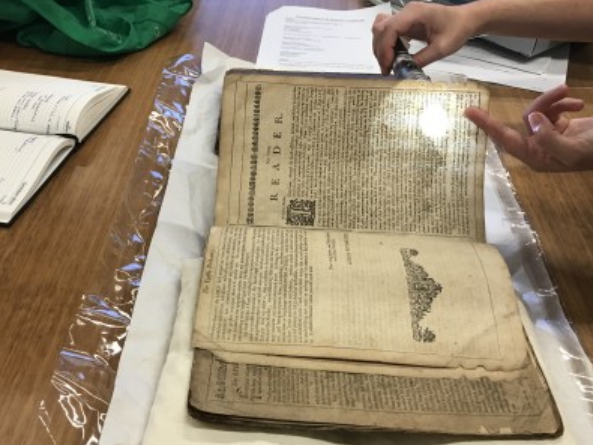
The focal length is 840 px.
The longest measurement of the yellowed paper at x=359, y=298 is around ten inches.
The open antique book at x=358, y=266 has a width of eleven inches.
The physical length of the open book right page at x=350, y=155 comes to roughly ten inches.
Measured along its longest side, the aged book page at x=370, y=396 is about eleven inches.
